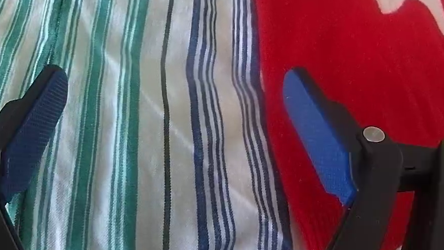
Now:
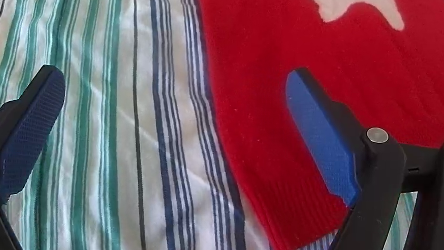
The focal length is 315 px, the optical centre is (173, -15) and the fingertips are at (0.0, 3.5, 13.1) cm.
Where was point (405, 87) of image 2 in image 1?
out of view
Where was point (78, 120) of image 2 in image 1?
[85, 103]
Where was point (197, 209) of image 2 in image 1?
[240, 240]
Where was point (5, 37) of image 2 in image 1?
out of view
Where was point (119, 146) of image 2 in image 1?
[142, 146]
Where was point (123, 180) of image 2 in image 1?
[145, 197]
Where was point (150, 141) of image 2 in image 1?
[182, 143]
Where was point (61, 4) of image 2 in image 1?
out of view
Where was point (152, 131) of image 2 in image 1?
[185, 128]
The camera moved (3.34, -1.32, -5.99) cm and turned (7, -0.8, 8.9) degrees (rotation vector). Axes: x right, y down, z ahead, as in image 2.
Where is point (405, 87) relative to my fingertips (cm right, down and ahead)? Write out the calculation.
Same point in image 1: out of view, so can't triangulate
Depth ≈ 20.9 cm
Right of the camera ≈ 20.3 cm
Down from the camera ≈ 9.0 cm
From the fingertips = (right, down, depth) − fingertips = (20.3, 9.0, 20.9) − (0.0, 3.5, 13.1) = (20.3, 5.5, 7.8) cm
If I closed now, would that point be between the fingertips? no
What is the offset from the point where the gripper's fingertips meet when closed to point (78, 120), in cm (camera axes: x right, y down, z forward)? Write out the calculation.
Same point in image 1: (85, 103)
Lens distortion: too large to triangulate
Depth ≈ 18.6 cm
Right of the camera ≈ -6.2 cm
Down from the camera ≈ 8.9 cm
From the fingertips = (right, down, depth) − fingertips = (-6.2, 8.9, 18.6) − (0.0, 3.5, 13.1) = (-6.2, 5.4, 5.5) cm
If I closed now, would that point be between the fingertips? no
